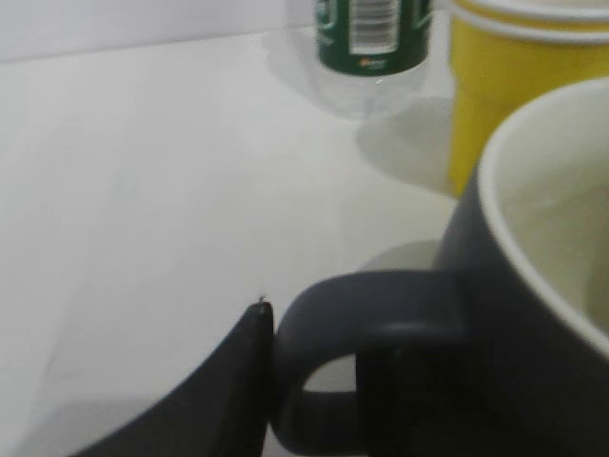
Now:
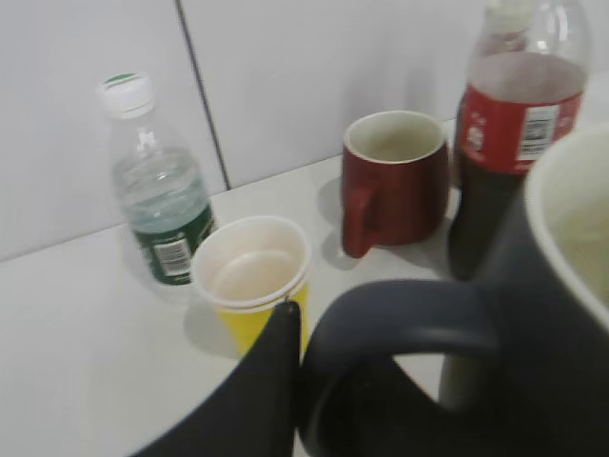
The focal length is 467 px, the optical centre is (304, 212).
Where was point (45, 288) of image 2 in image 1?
[158, 79]
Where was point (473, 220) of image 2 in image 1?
out of view
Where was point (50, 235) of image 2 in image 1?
[172, 26]
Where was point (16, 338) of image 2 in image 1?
[115, 124]
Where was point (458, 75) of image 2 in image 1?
out of view
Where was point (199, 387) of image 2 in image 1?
[385, 220]
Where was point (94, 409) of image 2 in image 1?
[218, 220]
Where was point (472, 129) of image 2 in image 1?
out of view
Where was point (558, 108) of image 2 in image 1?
out of view
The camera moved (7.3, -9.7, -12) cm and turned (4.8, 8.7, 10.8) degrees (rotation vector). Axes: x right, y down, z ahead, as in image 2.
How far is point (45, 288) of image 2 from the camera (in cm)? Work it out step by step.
Match in image 1: (158, 79)
Lens distortion: small
Without the rotation = (158, 79) rotated by (-4.8, -8.7, -10.8) degrees = (59, 151)
Disparity in y = 151 − 288 = -137 px
Pixels from centre = 151 − 212 = -61 px
Depth = (focal length × move down − pixels from centre × move ahead) ÷ disparity = (467 × (-9.7) − (-61) × (-12)) ÷ (-137) = (-4529.9 − 732) ÷ (-137) = -5261.9 ÷ (-137) = 38.4 cm
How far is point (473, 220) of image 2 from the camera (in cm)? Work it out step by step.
Match in image 1: out of view, so can't triangulate
Depth ≈ 30.5 cm
